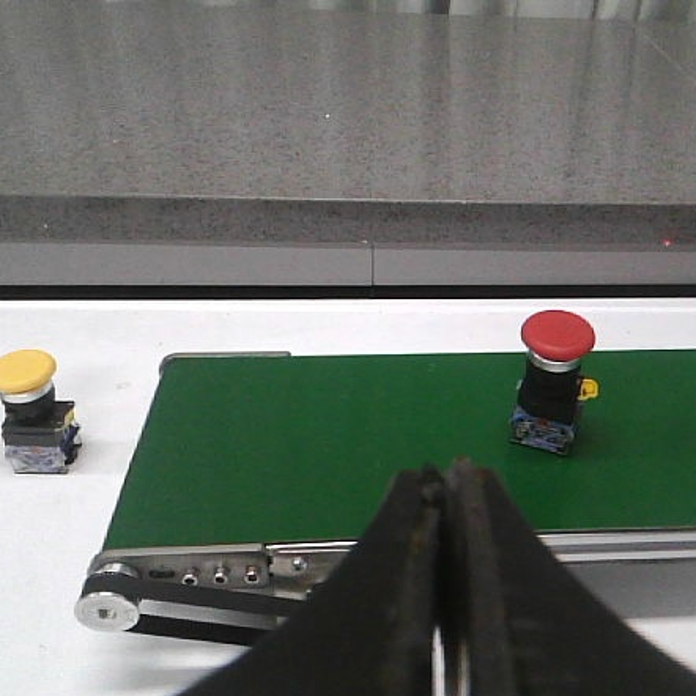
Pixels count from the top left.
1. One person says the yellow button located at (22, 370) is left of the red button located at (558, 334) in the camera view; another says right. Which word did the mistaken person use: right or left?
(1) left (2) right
2
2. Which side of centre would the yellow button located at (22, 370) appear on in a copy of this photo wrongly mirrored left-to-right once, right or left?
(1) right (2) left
1
